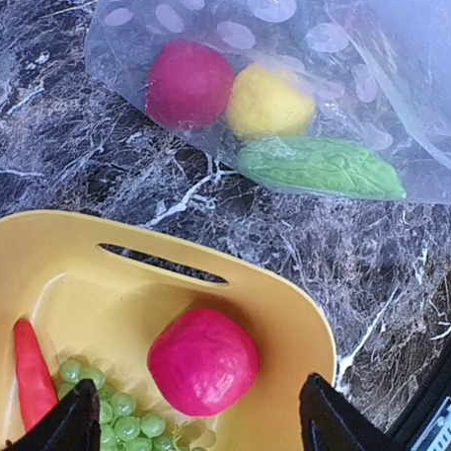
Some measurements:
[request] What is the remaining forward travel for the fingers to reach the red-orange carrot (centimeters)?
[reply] 7.0
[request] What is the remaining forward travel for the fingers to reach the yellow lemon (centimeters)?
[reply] 18.3
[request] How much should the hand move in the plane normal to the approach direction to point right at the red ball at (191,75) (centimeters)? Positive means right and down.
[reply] -0.4, -8.5
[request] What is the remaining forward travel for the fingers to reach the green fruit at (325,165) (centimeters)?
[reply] 14.0
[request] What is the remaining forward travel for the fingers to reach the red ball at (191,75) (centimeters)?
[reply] 19.4
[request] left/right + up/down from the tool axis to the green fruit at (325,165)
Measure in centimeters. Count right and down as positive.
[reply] 8.2, -3.3
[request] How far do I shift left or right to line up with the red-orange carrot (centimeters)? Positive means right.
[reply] -11.4
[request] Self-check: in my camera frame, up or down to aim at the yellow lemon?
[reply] up
